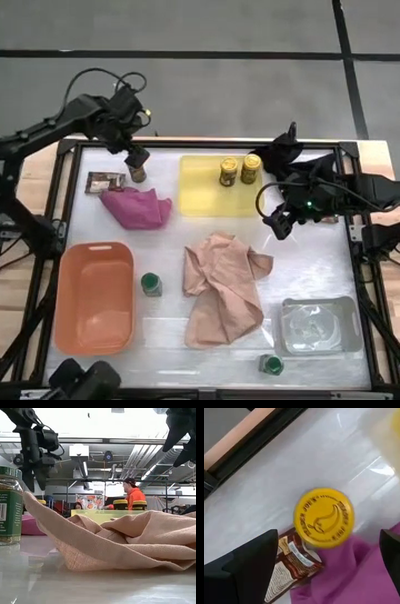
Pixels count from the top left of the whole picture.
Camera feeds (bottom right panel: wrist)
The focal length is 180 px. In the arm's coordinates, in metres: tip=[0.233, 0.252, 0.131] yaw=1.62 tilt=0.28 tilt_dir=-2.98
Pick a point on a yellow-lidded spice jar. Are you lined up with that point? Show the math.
Yellow-lidded spice jar: at (324, 517)
Going straight down, the gripper lands at: (325, 515)
Error right in the picture ≈ -0.002 m
Error up in the picture ≈ -0.002 m
Picture right, in the arm's axes = (cos(yaw), sin(yaw)) = (cos(1.62), sin(1.62)) = (-0.049, 0.999)
Picture up, in the arm's axes = (-sin(yaw), cos(yaw)) = (-0.999, -0.049)
Move = error right × picture right + error up × picture up = -0.002 × (-0.049, 0.999) + (-0.002) × (-0.999, -0.049) = (0.002, -0.002) m
Goal = tip + move = (0.233, 0.252) + (0.002, -0.002) = (0.235, 0.250) m
Distance to move = √(0.002² + (-0.002)²) = 0.003 m
Lined up (within 0.02 m)? 0.003 < 0.02, so yes
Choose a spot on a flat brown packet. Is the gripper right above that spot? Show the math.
Flat brown packet: at (294, 566)
Going straight down, the gripper lands at: (325, 515)
Error right in the picture ≈ -0.042 m
Error up in the picture ≈ -0.068 m
Picture right, in the arm's axes = (cos(yaw), sin(yaw)) = (cos(1.62), sin(1.62)) = (-0.049, 0.999)
Picture up, in the arm's axes = (-sin(yaw), cos(yaw)) = (-0.999, -0.049)
Move = error right × picture right + error up × picture up = -0.042 × (-0.049, 0.999) + (-0.068) × (-0.999, -0.049) = (0.070, -0.039) m
Goal = tip + move = (0.233, 0.252) + (0.070, -0.039) = (0.303, 0.213) m
Distance to move = √(0.070² + (-0.039)²) = 0.080 m
Lined up (within 0.02 m)? 0.080 ≥ 0.02, so no
